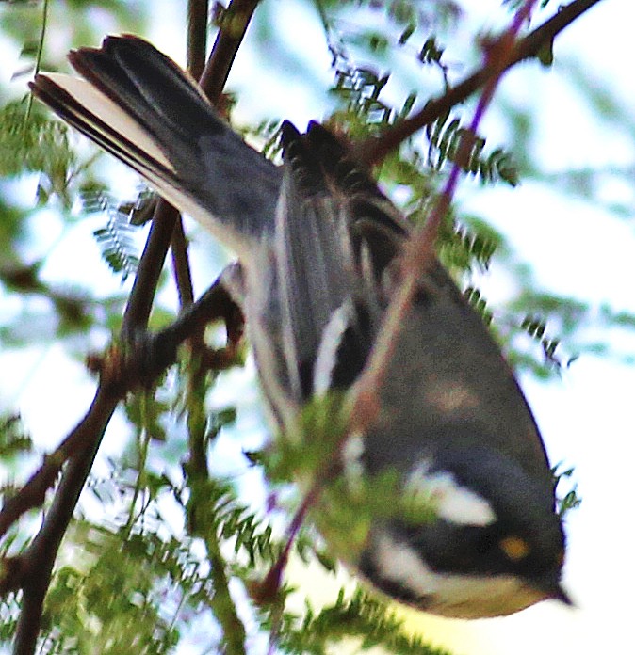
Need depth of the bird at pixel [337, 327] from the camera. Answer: Looks like 0.306 m.
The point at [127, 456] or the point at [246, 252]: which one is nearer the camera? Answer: The point at [127, 456] sits closer.
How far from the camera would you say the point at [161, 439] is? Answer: About 0.267 m.
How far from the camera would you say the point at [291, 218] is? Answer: Close to 0.328 m.
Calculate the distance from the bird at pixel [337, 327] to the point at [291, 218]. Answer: Best guess: 0.029 m.
